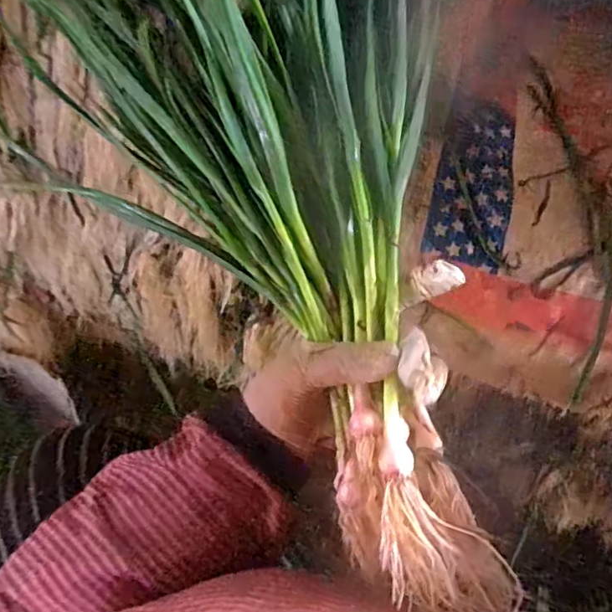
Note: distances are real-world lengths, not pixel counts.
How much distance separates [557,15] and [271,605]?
607 mm

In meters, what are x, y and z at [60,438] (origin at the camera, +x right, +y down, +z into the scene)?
(-0.370, 0.200, 0.921)

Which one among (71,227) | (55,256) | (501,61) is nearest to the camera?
(501,61)

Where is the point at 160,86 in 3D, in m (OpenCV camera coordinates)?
(-0.097, -0.150, 0.394)

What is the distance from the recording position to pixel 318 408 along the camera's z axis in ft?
1.089

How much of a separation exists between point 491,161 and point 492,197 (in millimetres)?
32

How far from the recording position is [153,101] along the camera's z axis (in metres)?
0.396

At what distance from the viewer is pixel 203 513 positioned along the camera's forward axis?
1.105ft

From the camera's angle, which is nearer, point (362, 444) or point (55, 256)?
point (362, 444)

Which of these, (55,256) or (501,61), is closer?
(501,61)

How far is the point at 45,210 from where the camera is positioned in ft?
2.161

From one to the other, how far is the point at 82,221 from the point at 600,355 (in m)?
0.543

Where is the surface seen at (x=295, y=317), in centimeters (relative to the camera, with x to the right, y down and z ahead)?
(-0.5, 0.6, 34.0)

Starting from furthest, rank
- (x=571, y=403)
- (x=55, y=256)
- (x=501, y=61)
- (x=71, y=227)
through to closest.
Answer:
1. (x=55, y=256)
2. (x=71, y=227)
3. (x=501, y=61)
4. (x=571, y=403)

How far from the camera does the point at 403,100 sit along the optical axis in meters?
0.381

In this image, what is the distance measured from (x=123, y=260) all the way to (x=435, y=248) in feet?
1.234

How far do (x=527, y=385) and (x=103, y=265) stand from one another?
0.502 meters

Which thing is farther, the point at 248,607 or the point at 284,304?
the point at 284,304

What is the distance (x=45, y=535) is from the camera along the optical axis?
1.145ft

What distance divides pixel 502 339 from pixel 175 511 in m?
0.291

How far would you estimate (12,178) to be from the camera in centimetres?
60.5

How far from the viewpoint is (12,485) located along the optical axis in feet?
2.974

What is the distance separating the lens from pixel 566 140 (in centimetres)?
49.7
